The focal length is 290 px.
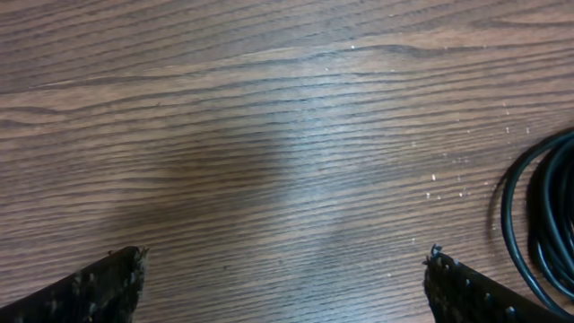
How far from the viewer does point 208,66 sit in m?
0.157

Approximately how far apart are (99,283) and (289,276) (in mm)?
107

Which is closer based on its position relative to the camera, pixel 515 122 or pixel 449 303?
pixel 449 303

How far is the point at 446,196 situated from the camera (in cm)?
16.9

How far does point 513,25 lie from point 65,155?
0.263 m

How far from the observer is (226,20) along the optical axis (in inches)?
6.17

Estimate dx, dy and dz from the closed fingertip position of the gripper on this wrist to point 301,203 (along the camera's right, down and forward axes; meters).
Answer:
(0.009, -0.011, 0.067)

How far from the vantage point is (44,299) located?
61 millimetres

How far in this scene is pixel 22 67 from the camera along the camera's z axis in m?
0.149

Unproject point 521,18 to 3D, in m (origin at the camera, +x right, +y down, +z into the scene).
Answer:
(0.138, -0.085, 0.170)

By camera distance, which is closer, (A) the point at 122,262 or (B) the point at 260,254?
(A) the point at 122,262

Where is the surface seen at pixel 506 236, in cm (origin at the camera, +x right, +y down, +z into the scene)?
(12.0, 4.1, 15.9)

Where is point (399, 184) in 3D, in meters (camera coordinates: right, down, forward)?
(0.064, 0.013, 0.167)

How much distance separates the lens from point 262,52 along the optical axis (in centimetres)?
15.9

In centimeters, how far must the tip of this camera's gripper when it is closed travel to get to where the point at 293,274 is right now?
7.4

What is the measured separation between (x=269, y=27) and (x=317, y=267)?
0.446 feet

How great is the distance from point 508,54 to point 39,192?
0.895 feet

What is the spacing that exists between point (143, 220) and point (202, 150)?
4.9 centimetres

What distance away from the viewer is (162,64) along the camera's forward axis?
0.155 meters

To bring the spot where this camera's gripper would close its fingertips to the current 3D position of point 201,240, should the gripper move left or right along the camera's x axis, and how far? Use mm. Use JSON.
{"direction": "left", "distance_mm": 46}

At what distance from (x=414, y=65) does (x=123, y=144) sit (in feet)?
0.548

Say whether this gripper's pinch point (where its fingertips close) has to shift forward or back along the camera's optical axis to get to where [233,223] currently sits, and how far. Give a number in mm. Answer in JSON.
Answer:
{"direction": "forward", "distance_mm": 65}

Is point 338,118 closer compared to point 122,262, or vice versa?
point 122,262

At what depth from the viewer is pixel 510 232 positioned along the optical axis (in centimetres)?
15.8

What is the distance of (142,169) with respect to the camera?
6.11 inches
